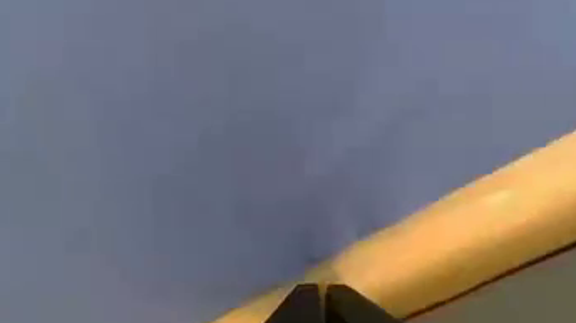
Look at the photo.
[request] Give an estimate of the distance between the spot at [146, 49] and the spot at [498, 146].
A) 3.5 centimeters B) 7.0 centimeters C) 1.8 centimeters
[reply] B)
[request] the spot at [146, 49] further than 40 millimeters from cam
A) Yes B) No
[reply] A)
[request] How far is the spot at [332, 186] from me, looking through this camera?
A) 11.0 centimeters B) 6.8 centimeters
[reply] A)
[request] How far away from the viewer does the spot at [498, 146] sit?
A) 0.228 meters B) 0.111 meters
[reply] B)
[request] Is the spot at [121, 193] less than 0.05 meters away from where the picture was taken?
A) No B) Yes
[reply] A)
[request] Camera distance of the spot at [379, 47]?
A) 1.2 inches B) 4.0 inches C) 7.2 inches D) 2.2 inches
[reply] B)
